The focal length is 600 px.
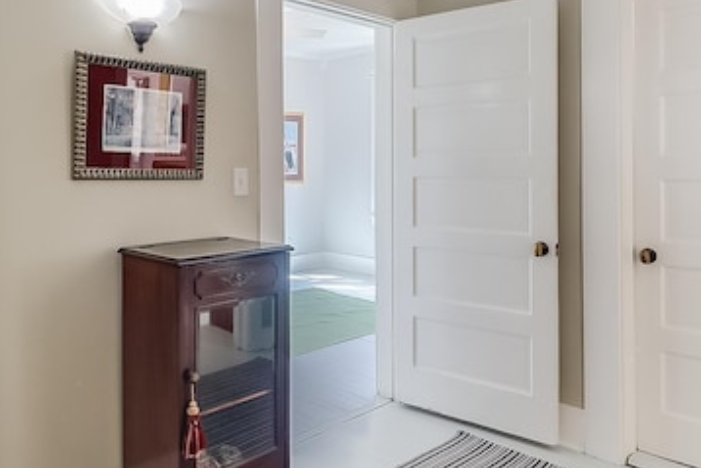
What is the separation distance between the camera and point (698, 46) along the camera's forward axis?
2528 millimetres

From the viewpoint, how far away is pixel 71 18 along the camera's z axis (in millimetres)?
1964

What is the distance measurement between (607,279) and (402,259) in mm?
1022

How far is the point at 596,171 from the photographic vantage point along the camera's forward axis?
270cm

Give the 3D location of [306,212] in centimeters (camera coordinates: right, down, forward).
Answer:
(-59, -29, 776)

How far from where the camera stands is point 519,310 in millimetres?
2896

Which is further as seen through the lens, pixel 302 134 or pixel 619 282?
pixel 302 134

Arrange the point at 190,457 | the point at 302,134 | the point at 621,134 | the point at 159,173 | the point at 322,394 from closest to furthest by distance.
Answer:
the point at 190,457 < the point at 159,173 < the point at 621,134 < the point at 322,394 < the point at 302,134

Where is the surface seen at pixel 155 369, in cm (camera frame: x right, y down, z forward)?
(-65, 45, 197)

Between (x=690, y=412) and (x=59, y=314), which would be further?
(x=690, y=412)

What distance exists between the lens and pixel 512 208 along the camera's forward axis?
113 inches

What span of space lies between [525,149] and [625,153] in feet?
1.34

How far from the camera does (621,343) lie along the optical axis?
272cm

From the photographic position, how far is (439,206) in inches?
123

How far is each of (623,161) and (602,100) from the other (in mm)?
278

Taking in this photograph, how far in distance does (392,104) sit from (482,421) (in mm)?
1699

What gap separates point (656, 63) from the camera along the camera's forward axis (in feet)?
8.61

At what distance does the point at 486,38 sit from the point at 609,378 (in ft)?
5.40

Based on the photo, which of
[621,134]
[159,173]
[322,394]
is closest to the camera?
[159,173]

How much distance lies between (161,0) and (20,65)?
53 cm

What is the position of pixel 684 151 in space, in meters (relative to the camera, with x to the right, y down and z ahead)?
(1.38, -0.35, 2.59)

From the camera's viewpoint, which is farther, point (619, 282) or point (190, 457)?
point (619, 282)

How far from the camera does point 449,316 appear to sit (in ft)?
10.3
